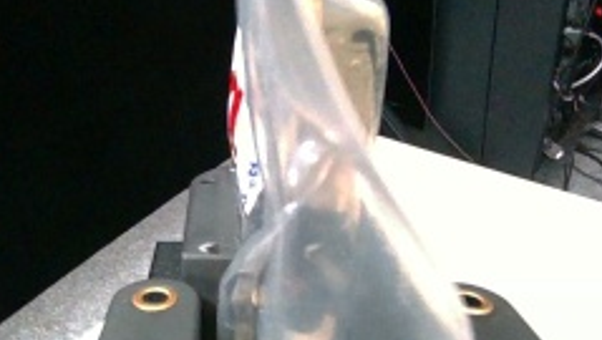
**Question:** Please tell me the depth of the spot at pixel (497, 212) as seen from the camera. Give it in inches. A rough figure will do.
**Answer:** 16 inches

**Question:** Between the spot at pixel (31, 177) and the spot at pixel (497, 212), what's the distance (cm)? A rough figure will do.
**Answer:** 81 centimeters

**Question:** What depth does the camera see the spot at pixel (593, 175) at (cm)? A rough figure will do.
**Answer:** 153 centimeters

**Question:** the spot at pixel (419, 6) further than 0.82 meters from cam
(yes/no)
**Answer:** yes

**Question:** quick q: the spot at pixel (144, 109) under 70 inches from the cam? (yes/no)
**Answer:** yes

